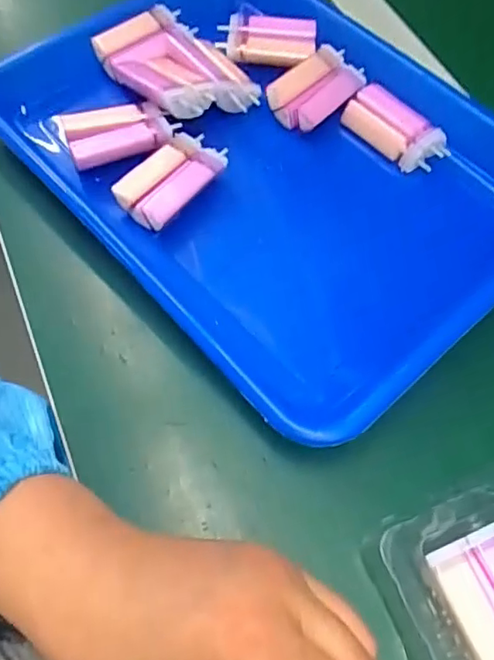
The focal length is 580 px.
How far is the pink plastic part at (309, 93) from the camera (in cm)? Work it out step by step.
Endpoints: (282, 127), (359, 69)
Physical size ≈ 6.6 cm
Size in pixels = √((359 - 282)² + (127 - 69)²) = 96 px
Depth = focal length × physical size / size in pixels = 580 × 6.6 / 96 = 39.9 cm
